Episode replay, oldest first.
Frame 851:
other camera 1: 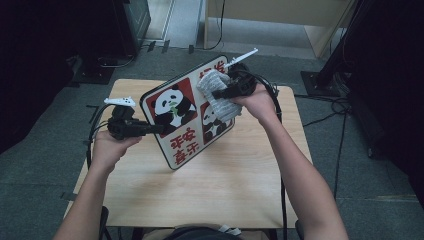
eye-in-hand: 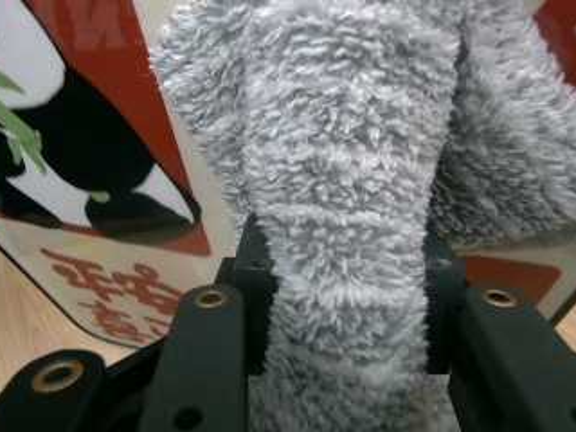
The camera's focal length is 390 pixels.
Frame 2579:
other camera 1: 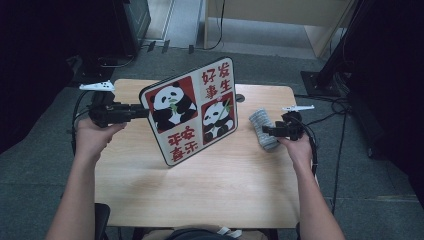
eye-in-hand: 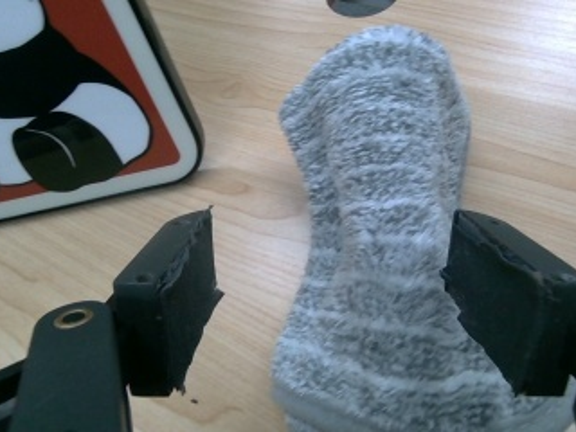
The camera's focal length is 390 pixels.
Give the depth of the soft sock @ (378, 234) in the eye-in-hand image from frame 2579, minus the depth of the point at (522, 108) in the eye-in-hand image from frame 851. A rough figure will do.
4 centimetres
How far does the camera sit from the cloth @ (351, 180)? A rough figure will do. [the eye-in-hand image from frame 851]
7 centimetres
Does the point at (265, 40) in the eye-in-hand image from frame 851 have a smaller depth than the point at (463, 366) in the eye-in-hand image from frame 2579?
yep
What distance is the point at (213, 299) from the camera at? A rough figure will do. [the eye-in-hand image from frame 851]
8 centimetres
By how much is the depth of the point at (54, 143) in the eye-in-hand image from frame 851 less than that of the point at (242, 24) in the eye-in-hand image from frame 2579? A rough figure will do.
12 centimetres
